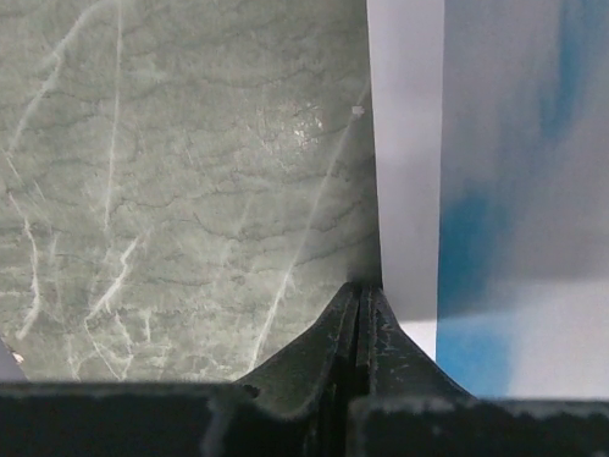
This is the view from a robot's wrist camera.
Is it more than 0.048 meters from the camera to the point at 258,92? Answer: Yes
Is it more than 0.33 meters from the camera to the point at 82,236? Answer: No
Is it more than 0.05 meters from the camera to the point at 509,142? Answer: Yes
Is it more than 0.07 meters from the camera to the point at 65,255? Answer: Yes
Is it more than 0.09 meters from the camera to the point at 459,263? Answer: Yes
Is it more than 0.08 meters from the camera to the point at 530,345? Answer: Yes
